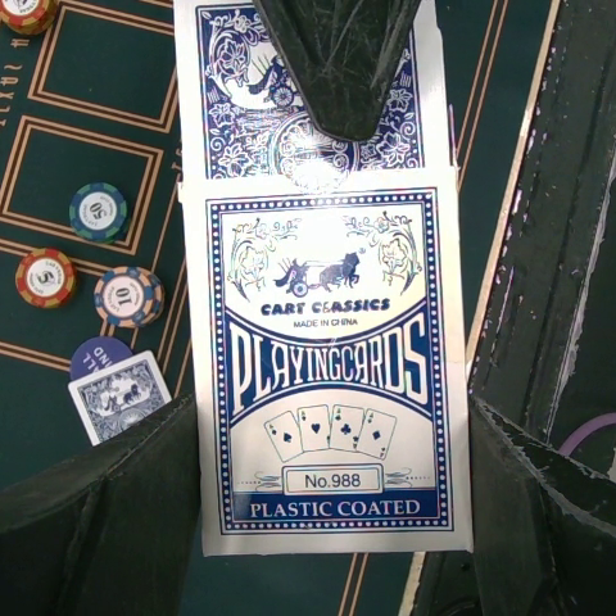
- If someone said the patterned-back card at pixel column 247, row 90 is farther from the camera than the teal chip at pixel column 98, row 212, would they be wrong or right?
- Wrong.
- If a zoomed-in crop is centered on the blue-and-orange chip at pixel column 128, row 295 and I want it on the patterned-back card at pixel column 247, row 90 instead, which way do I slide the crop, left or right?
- Right.
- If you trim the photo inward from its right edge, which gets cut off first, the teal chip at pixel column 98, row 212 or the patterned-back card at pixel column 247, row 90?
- The patterned-back card.
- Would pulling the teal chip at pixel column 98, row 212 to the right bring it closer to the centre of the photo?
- Yes.
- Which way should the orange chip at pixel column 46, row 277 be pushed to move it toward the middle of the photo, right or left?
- Right.
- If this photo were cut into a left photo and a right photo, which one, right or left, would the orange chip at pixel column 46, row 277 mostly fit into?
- Left.
